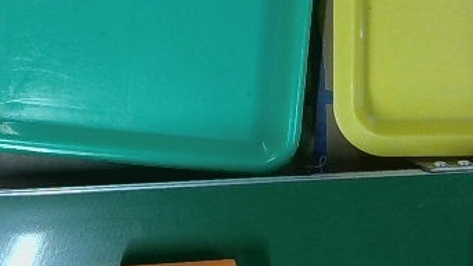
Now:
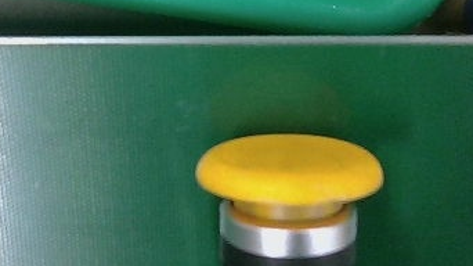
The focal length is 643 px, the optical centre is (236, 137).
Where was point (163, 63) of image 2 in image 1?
[171, 194]
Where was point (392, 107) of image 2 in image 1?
[256, 207]
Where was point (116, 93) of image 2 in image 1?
[154, 205]
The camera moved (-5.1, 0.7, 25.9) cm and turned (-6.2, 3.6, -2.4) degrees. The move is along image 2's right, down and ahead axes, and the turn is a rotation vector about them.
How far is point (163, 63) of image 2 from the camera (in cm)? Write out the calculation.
Same point in image 1: (171, 194)
Lens distortion: small
With the camera's turn undone = (171, 194) rotated by (6.2, -3.6, 2.4) degrees = (129, 121)
Parallax in y = 121 − 63 = 58 px
Pixels from centre = 121 − 137 = -16 px
Depth = (focal length × move down − pixels from centre × move ahead) / parallax = (643 × 0.7 − (-16) × 25.9) / 58 = (450.1 − (-414.4)) / 58 = 864.5 / 58 = 14.9 cm
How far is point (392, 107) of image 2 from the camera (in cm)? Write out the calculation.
Same point in image 1: (256, 207)
Lens distortion: small
With the camera's turn undone = (256, 207) rotated by (6.2, -3.6, 2.4) degrees = (214, 137)
Parallax in x = 214 − 392 = -178 px
Pixels from centre = 214 − 236 = -22 px
Depth = (focal length × move right − pixels from centre × move ahead) / parallax = (643 × (-5.1) − (-22) × 25.9) / (-178) = (-3279.3 − (-569.8)) / (-178) = -2709.5 / (-178) = 15.2 cm
